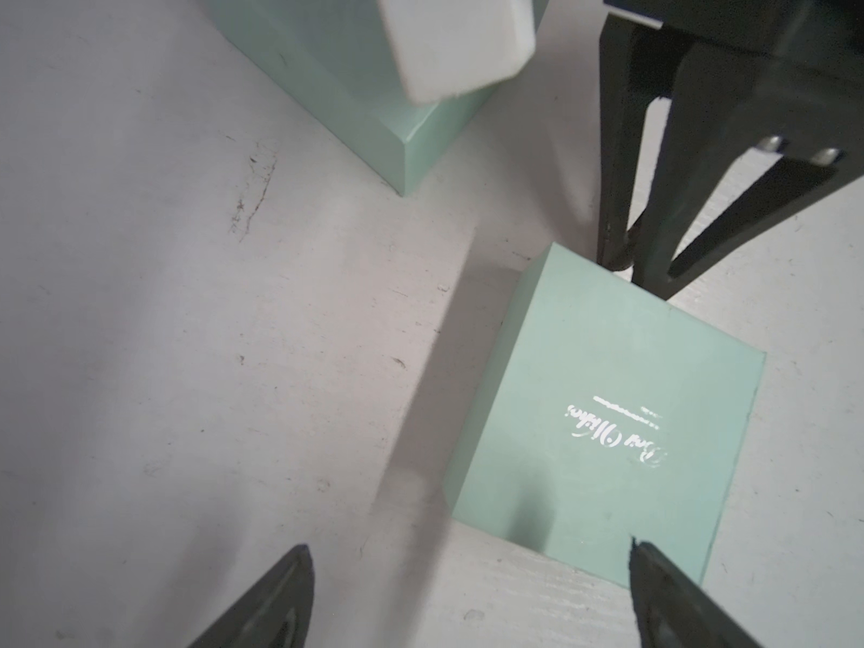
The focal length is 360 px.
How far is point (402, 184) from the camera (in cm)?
13.8
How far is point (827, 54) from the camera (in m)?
0.070
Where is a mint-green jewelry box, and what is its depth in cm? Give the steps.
Position in the image: (599, 446)
Endpoints: (560, 560), (660, 299)
Size in pixels = √((660 - 560)² + (560 - 299)²) = 280 px
Real size ≈ 8.8 cm
Distance from the camera = focal length · real size / size in pixels = 360 · 8.8 / 280 = 11.3 cm
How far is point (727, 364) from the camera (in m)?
0.126
